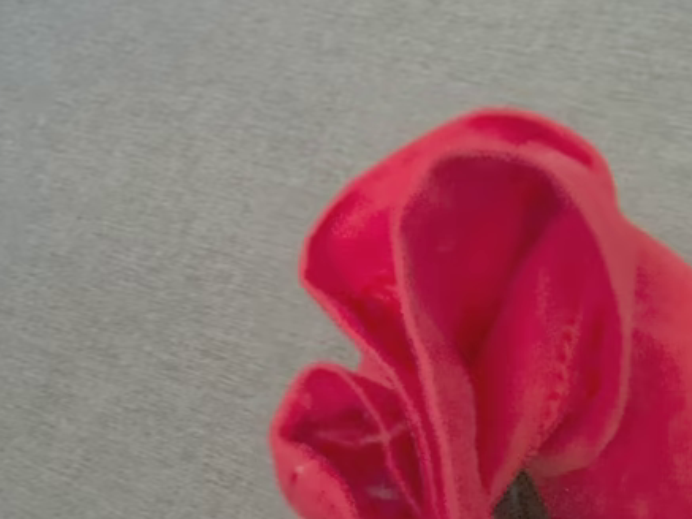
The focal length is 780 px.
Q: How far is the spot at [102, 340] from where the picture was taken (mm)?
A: About 247mm.
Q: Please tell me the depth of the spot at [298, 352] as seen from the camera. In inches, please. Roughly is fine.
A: It's about 9in away.
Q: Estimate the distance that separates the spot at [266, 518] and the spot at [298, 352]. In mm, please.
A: Approximately 46mm.
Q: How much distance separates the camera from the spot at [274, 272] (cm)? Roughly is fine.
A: It's roughly 24cm from the lens.
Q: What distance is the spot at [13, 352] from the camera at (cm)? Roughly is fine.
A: I'd estimate 26cm.
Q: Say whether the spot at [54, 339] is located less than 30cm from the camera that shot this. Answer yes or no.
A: Yes.
